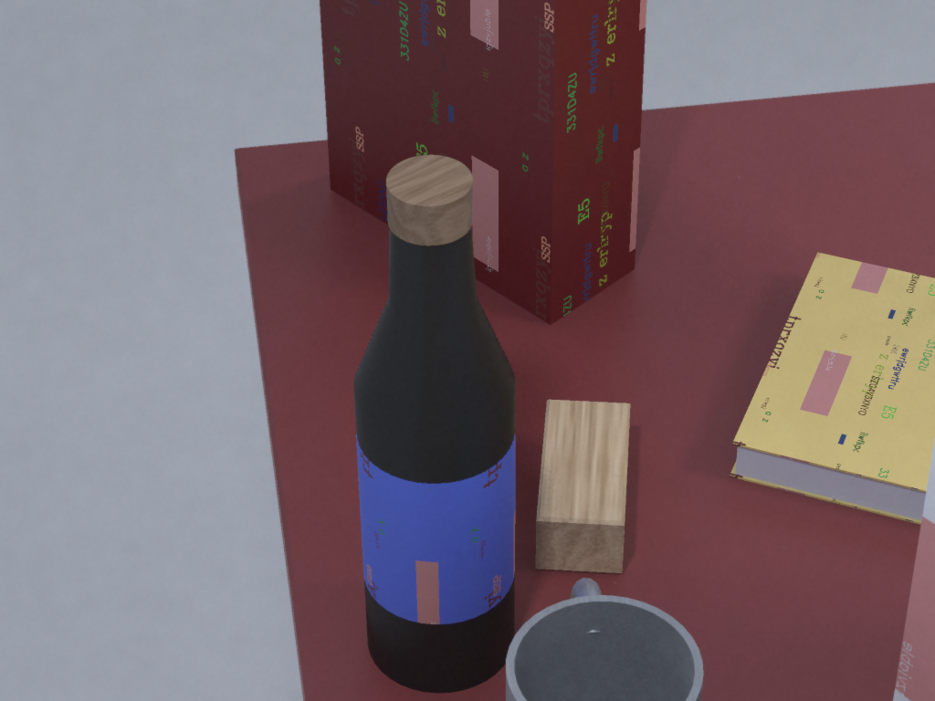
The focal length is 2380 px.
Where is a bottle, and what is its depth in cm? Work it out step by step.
Position in the image: (435, 448)
Edges: (356, 424), (514, 424)
Size in pixels = 514 - 356 = 158 px
True size ≈ 5.8 cm
Distance = focal length × true size / size in pixels = 2380 × 5.8 / 158 = 87.4 cm
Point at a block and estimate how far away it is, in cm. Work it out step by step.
Position in the image: (583, 486)
Edges: (539, 484), (625, 488)
Size in pixels = √((625 - 539)² + (488 - 484)²) = 86 px
True size ≈ 3.6 cm
Distance = focal length × true size / size in pixels = 2380 × 3.6 / 86 = 99.6 cm
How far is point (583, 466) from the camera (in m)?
1.004
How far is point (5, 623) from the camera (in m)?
2.050
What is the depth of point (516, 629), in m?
0.975
